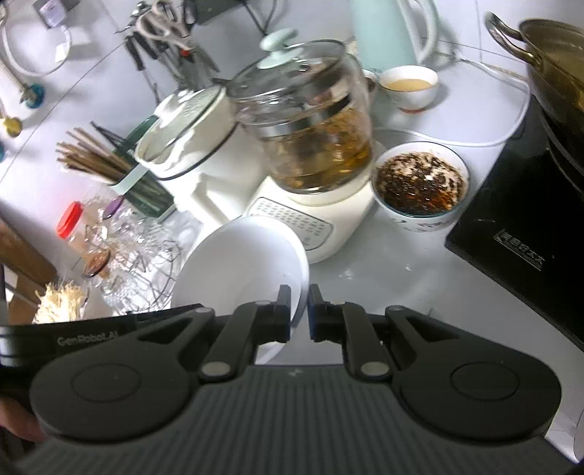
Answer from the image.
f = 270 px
(1) The patterned bowl located at (419, 186) — depth in mm?
Solution: 340 millimetres
(2) Farther one, the spot at pixel (217, 94) or the spot at pixel (130, 171)?
Solution: the spot at pixel (130, 171)
(3) Looking at this photo, would you say the spot at pixel (148, 202) is nearer to the camera than the spot at pixel (419, 294)?
Solution: nope
(4) Give me the depth of the spot at pixel (172, 201). (Unit: mm)
Solution: 535 millimetres
